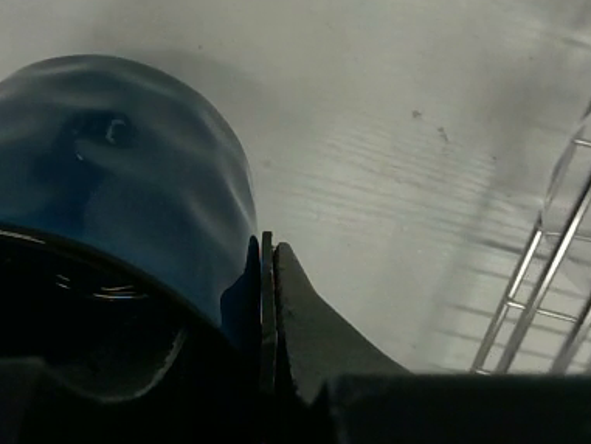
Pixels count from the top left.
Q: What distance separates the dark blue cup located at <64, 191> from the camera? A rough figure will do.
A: 4 in
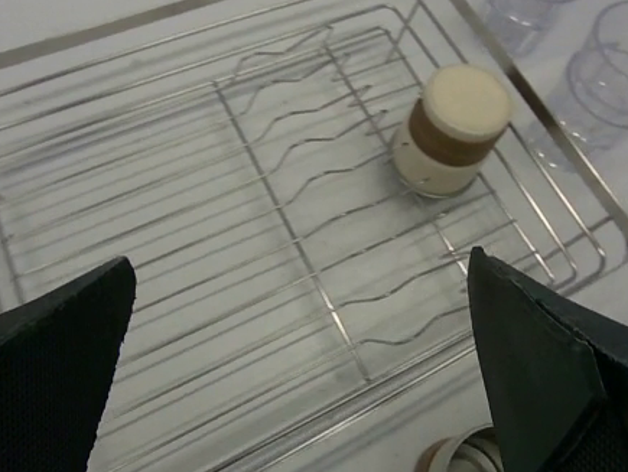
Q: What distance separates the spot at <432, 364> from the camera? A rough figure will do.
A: 17 in
